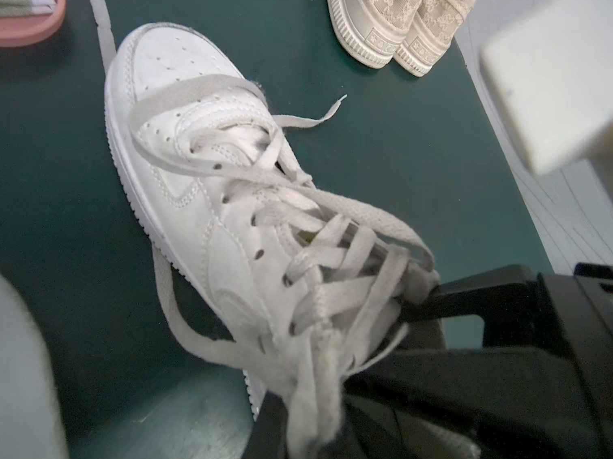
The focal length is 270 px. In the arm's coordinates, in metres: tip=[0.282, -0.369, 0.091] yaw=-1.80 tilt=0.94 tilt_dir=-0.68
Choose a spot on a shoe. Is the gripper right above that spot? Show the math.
Shoe: pixel (276, 248)
Going straight down, the gripper lands at: (237, 365)
Error right in the image ≈ -0.017 m, after correcting for the viewing angle (in raw pixels, the point is right of the landing spot)
Error up in the image ≈ 0.041 m
Image right, in the arm's axes = (cos(yaw), sin(yaw)) = (cos(-1.80), sin(-1.80)) = (-0.227, -0.974)
Image up, in the arm's axes = (-sin(yaw), cos(yaw)) = (0.974, -0.227)
Move = error right * image right + error up * image up = -0.017 * (-0.227, -0.974) + 0.041 * (0.974, -0.227) = (0.044, 0.007) m
Goal = tip + move = (0.282, -0.369) + (0.044, 0.007) = (0.326, -0.362) m
Distance to move = sqrt(0.044^2 + 0.007^2) = 0.045 m
Lined up (within 0.02 m)? 0.045 >= 0.02, so no
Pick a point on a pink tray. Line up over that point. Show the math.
Pink tray: pixel (3, 32)
Going straight down, the gripper lands at: (237, 365)
Error right in the image ≈ -0.130 m
Error up in the image ≈ 0.143 m
Image right, in the arm's axes = (cos(yaw), sin(yaw)) = (cos(-1.80), sin(-1.80)) = (-0.227, -0.974)
Image up, in the arm's axes = (-sin(yaw), cos(yaw)) = (0.974, -0.227)
Move = error right * image right + error up * image up = -0.130 * (-0.227, -0.974) + 0.143 * (0.974, -0.227) = (0.169, 0.094) m
Goal = tip + move = (0.282, -0.369) + (0.169, 0.094) = (0.451, -0.275) m
Distance to move = sqrt(0.169^2 + 0.094^2) = 0.193 m
Lined up already (within 0.02 m)? 0.193 >= 0.02, so no
